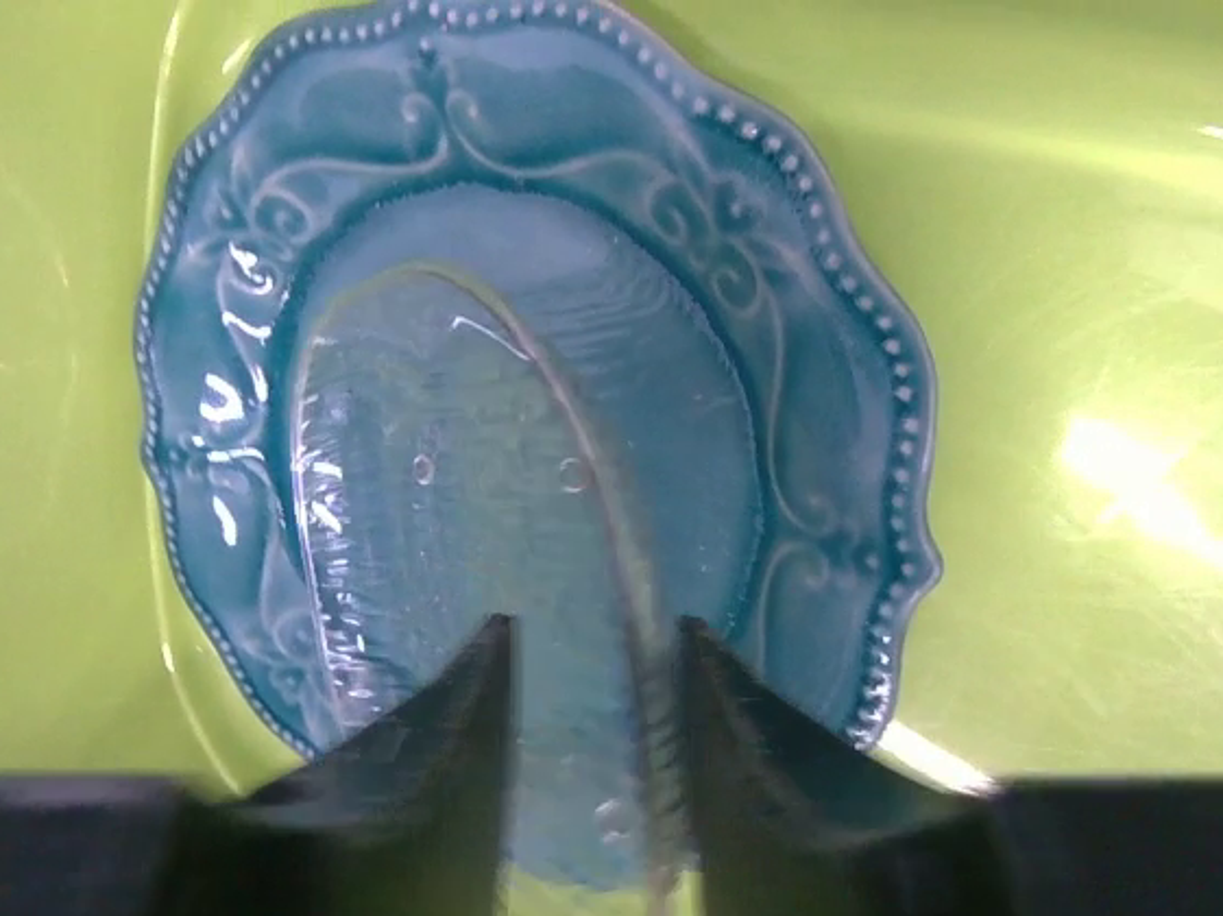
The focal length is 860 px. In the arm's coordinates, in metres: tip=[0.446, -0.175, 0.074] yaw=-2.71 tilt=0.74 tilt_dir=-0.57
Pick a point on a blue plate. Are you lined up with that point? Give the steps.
Blue plate: pixel (533, 147)
Going straight down, the gripper lands at: (698, 568)
Offset right in the image ≈ -0.032 m
Offset up in the image ≈ 0.088 m
Image right, in the arm's axes = (cos(yaw), sin(yaw)) = (cos(-2.71), sin(-2.71)) = (-0.908, -0.418)
Image up, in the arm's axes = (-sin(yaw), cos(yaw)) = (0.418, -0.908)
Move = offset right · image right + offset up · image up = -0.032 · (-0.908, -0.418) + 0.088 · (0.418, -0.908) = (0.066, -0.067) m
Target = tip + move = (0.446, -0.175) + (0.066, -0.067) = (0.512, -0.242) m
Distance to move = √(0.066² + (-0.067)²) = 0.094 m
Lined up (within 0.02 m)? 0.094 ≥ 0.02, so no
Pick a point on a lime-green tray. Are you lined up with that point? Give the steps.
Lime-green tray: pixel (1071, 173)
Going straight down, the gripper lands at: (698, 568)
Offset right in the image ≈ 0.065 m
Offset up in the image ≈ 0.079 m
Image right, in the arm's axes = (cos(yaw), sin(yaw)) = (cos(-2.71), sin(-2.71)) = (-0.908, -0.418)
Image up, in the arm's axes = (-sin(yaw), cos(yaw)) = (0.418, -0.908)
Move = offset right · image right + offset up · image up = 0.065 · (-0.908, -0.418) + 0.079 · (0.418, -0.908) = (-0.026, -0.099) m
Target = tip + move = (0.446, -0.175) + (-0.026, -0.099) = (0.420, -0.274) m
Distance to move = √((-0.026)² + (-0.099)²) = 0.102 m
Lined up (within 0.02 m)? 0.102 ≥ 0.02, so no
